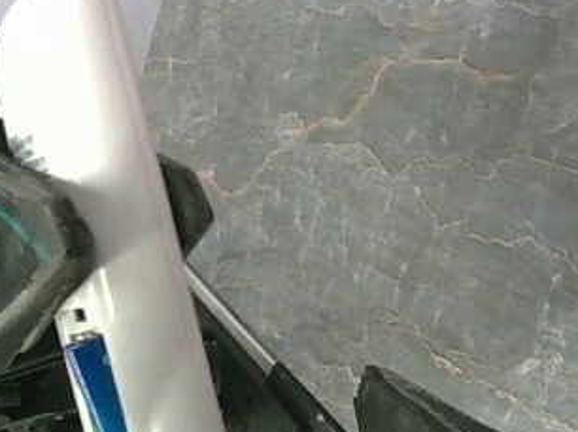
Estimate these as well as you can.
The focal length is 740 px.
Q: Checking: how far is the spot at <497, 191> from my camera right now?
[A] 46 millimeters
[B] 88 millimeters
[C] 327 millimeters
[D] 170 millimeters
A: [C] 327 millimeters
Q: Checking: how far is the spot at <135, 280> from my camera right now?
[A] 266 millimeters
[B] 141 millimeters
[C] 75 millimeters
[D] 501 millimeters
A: [B] 141 millimeters
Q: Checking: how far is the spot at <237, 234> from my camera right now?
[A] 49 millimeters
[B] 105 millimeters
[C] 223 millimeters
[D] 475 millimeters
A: [D] 475 millimeters
